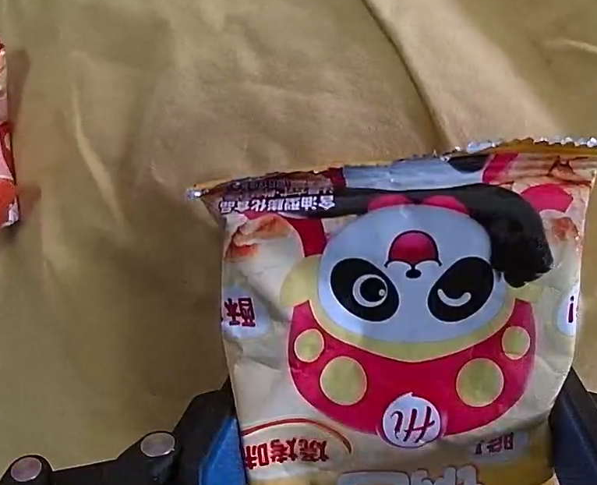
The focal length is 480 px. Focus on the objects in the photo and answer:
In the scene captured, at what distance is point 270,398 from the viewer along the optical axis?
0.096 metres

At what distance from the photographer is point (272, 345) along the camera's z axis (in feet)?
0.315

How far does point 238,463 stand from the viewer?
0.095 m

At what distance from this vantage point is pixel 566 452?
79 millimetres

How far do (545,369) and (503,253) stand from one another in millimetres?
26

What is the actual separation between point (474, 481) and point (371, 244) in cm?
5.6

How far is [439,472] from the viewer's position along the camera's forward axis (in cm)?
9.1

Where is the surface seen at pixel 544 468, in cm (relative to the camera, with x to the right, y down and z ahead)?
(5.0, 5.0, 8.6)

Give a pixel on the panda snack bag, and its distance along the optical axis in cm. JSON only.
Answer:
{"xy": [405, 318], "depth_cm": 9.1}

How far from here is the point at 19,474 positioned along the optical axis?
0.075m

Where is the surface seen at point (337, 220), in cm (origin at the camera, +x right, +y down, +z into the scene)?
(0.7, -0.4, 9.4)

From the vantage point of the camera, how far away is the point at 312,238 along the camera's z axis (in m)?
0.095

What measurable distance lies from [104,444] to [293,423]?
16.8 centimetres

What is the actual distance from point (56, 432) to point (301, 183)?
212mm

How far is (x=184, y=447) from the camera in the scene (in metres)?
0.086
